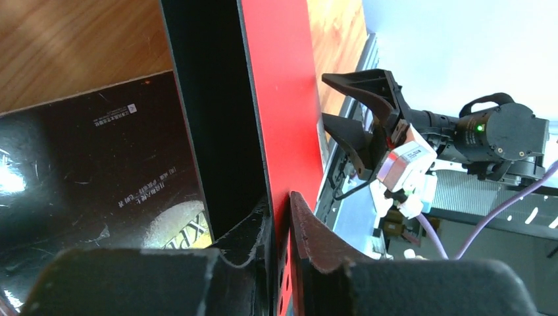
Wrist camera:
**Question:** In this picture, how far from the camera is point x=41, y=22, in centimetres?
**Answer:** 13.7 centimetres

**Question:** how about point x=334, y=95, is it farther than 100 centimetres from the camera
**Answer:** no

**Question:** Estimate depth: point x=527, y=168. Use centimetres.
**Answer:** 34.1 centimetres

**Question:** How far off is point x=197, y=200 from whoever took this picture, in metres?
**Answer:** 0.204 metres

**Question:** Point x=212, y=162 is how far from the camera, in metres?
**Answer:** 0.124 metres

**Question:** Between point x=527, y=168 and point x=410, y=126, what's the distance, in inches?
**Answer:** 6.6 inches

